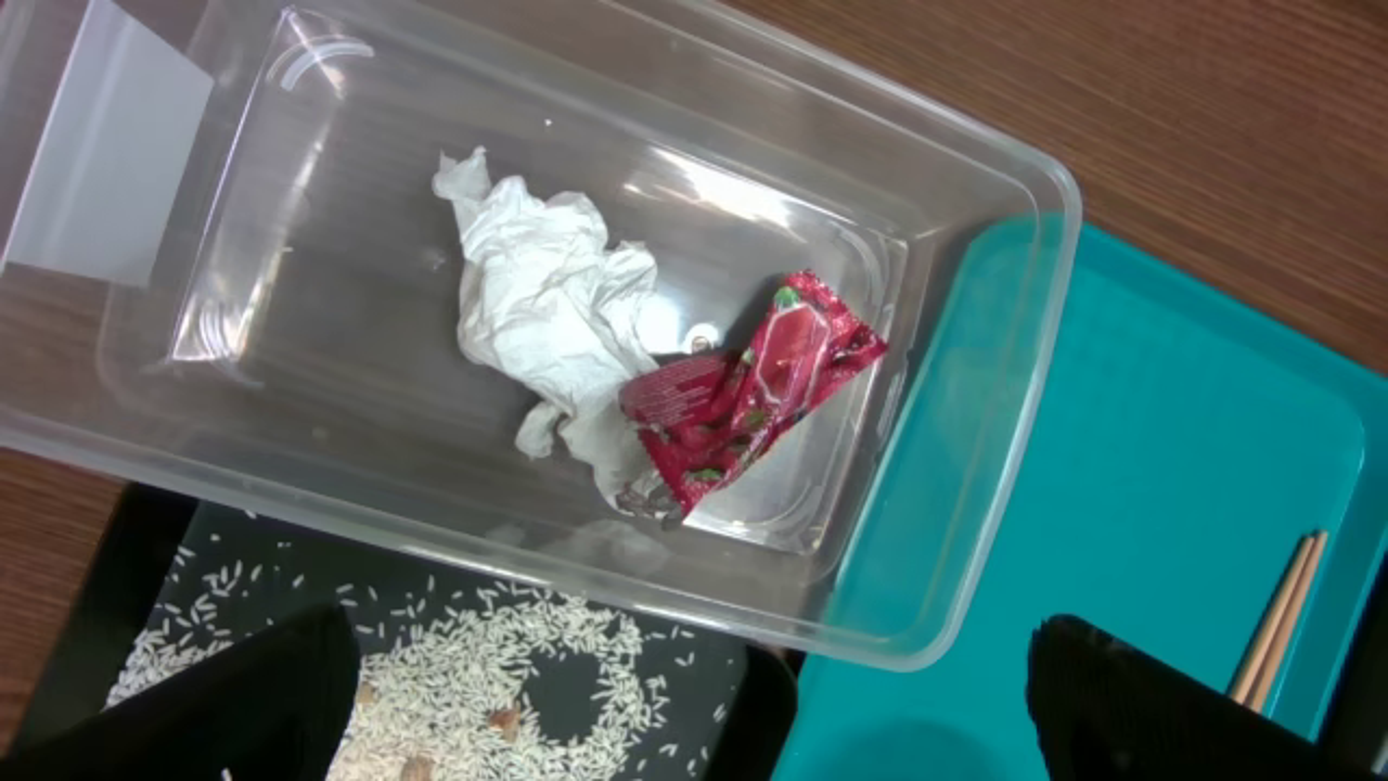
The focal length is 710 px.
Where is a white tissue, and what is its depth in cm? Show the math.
Pixel: (551, 293)
Edges: (461, 344), (636, 316)
Size in pixels = sqrt((636 - 461)^2 + (344 - 316)^2) = 177 px
Real size: about 6.9 cm
Distance from the camera = focal length * real size / size in pixels = 710 * 6.9 / 177 = 27.7 cm
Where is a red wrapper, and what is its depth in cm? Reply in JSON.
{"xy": [721, 402], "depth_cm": 29.3}
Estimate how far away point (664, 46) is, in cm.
26.0
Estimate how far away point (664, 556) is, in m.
0.313
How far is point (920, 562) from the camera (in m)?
0.269
